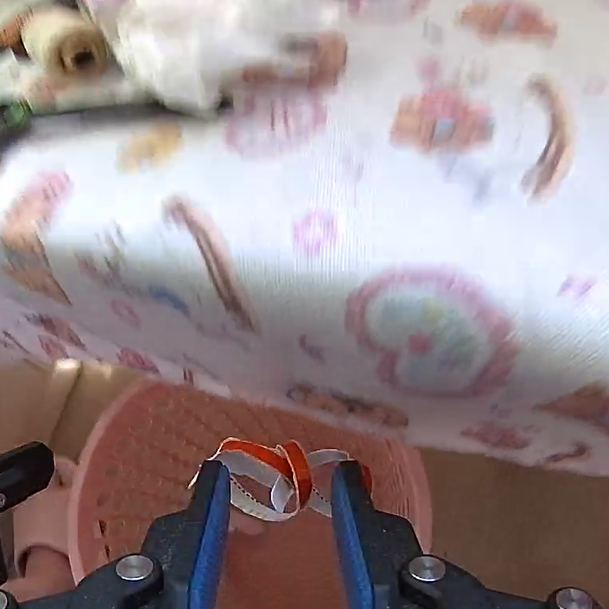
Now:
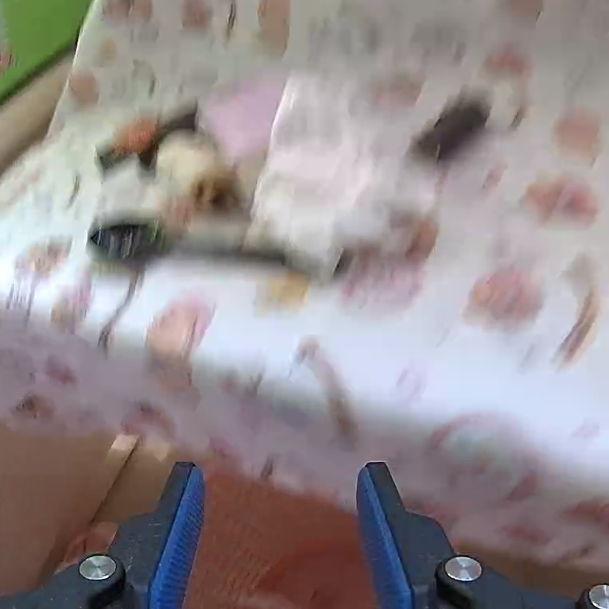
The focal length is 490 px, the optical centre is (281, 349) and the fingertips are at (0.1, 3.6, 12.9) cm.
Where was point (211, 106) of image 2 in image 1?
out of view
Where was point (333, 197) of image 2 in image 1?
[204, 22]
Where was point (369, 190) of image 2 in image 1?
[250, 9]
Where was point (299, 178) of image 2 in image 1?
[164, 10]
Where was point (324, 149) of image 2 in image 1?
out of view
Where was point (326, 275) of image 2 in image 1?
[203, 115]
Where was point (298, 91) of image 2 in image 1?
out of view
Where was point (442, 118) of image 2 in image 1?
out of view
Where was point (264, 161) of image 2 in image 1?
[127, 4]
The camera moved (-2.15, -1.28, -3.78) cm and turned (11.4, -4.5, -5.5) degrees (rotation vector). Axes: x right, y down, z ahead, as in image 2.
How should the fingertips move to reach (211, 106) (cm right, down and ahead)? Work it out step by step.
In image 1: out of view, so can't triangulate
Depth by eye ≈ 21.7 cm
Right of the camera ≈ -3.4 cm
Down from the camera ≈ -11.9 cm
Offset = (right, down, depth) − fingertips = (-3.4, -11.9, 21.7) − (0.1, 3.6, 12.9) = (-3.5, -15.5, 8.8) cm
Is that point where the fingertips would close? no
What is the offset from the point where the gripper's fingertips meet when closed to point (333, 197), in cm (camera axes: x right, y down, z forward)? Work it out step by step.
In image 1: (204, 22)
Lens distortion: too large to triangulate
Depth by eye ≈ 16.5 cm
Right of the camera ≈ 1.8 cm
Down from the camera ≈ -5.3 cm
Offset = (right, down, depth) − fingertips = (1.8, -5.3, 16.5) − (0.1, 3.6, 12.9) = (1.7, -8.9, 3.6) cm
Is that point where the fingertips would close? no
